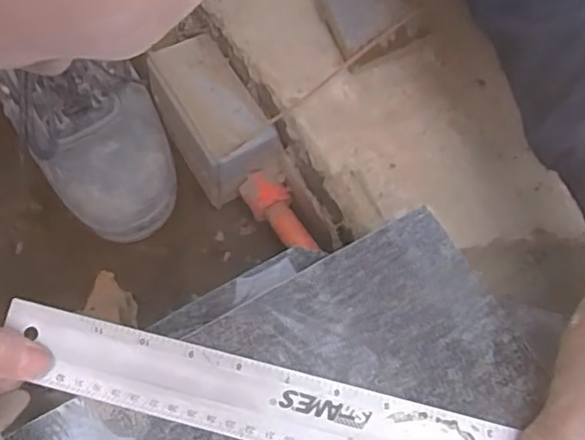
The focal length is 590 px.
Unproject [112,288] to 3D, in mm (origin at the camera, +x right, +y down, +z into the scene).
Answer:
(-150, 57, 473)

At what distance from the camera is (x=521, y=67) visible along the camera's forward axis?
0.31 meters

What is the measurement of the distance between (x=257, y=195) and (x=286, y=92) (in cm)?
8.3

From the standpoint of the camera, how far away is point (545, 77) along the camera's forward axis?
11.58 inches

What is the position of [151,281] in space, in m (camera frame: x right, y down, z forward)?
(-0.118, 0.052, 0.481)

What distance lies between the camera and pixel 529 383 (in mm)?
313

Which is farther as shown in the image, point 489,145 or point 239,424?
point 489,145

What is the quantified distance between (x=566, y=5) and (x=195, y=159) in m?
0.28

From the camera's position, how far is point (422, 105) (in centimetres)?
45.0

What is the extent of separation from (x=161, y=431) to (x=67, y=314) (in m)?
0.08

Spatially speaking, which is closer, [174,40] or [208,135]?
[208,135]

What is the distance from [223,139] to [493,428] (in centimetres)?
26.5

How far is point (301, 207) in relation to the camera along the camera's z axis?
1.564 ft

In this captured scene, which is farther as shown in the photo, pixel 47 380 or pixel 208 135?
pixel 208 135

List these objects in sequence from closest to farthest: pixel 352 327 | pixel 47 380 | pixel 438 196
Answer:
pixel 47 380 < pixel 352 327 < pixel 438 196

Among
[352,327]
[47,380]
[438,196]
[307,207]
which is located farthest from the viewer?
[307,207]

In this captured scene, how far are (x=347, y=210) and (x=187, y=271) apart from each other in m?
0.15

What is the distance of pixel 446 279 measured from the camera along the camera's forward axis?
32.9 centimetres

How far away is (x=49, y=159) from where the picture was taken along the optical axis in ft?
1.49

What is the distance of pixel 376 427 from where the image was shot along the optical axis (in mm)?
293

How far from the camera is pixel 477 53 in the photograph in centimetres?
47.5

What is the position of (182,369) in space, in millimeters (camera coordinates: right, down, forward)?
(-56, 76, 290)

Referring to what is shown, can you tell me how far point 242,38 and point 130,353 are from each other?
268 millimetres
